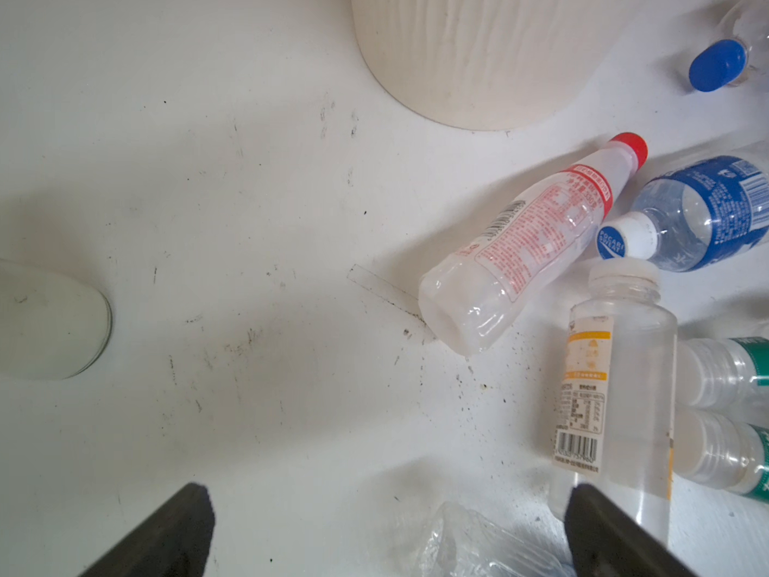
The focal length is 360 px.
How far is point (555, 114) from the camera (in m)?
0.303
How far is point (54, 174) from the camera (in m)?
0.284
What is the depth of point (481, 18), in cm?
20.9
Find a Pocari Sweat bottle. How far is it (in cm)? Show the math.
Position in the image: (762, 191)
Endpoints: (714, 157), (748, 248)
Size in the image = √((748 − 714)² + (248 − 157)²) = 97 px
True size ≈ 5.7 cm
Depth = focal length × true size / size in the image = 360 × 5.7 / 97 = 21.2 cm
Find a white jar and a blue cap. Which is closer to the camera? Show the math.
White jar: at (484, 48), depth ≈ 22.6 cm
Blue cap: at (719, 64), depth ≈ 27.8 cm
Compare the depths: 22.6 < 27.8
Closer: white jar
